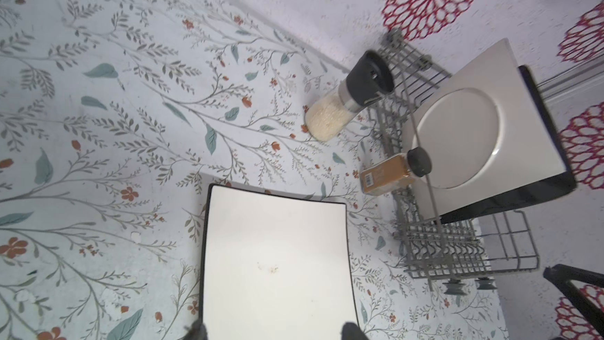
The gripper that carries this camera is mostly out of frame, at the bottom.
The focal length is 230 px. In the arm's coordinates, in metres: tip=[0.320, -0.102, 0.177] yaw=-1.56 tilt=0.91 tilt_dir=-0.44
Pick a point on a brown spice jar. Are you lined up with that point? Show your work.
Brown spice jar: at (389, 174)
Going straight down, the gripper lands at: (190, 308)
Error right in the image ~ 0.284 m
Error up in the image ~ 0.185 m
Image right, in the arm's axes = (cos(yaw), sin(yaw)) = (cos(-1.56), sin(-1.56)) = (0.011, -1.000)
Image up, in the arm's axes = (-sin(yaw), cos(yaw)) = (1.000, 0.011)
Move = error right * image right + error up * image up = 0.284 * (0.011, -1.000) + 0.185 * (1.000, 0.011) = (0.188, -0.282) m
Goal = tip + move = (0.320, -0.102) + (0.188, -0.282) = (0.508, -0.384) m
Distance to move = sqrt(0.188**2 + (-0.282)**2) = 0.339 m
Lined up (within 0.02 m)? 0.339 >= 0.02, so no
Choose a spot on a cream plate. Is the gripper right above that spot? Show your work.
Cream plate: at (468, 135)
Going straight down, the gripper lands at: (190, 308)
Error right in the image ~ 0.381 m
Error up in the image ~ 0.236 m
Image right, in the arm's axes = (cos(yaw), sin(yaw)) = (cos(-1.56), sin(-1.56)) = (0.011, -1.000)
Image up, in the arm's axes = (-sin(yaw), cos(yaw)) = (1.000, 0.011)
Move = error right * image right + error up * image up = 0.381 * (0.011, -1.000) + 0.236 * (1.000, 0.011) = (0.240, -0.378) m
Goal = tip + move = (0.320, -0.102) + (0.240, -0.378) = (0.560, -0.480) m
Distance to move = sqrt(0.240**2 + (-0.378)**2) = 0.448 m
Lined up (within 0.02 m)? 0.448 >= 0.02, so no
